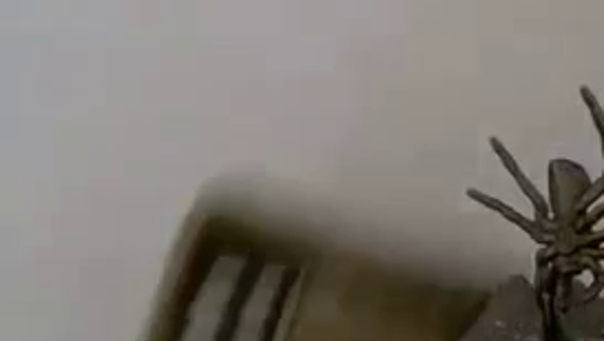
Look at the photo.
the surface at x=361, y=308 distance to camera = 7.9 inches
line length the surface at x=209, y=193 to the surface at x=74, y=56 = 2.3 inches
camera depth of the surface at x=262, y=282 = 8.2 inches
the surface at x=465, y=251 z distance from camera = 7.8 inches
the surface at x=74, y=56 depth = 9.1 inches
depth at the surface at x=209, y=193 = 8.5 inches
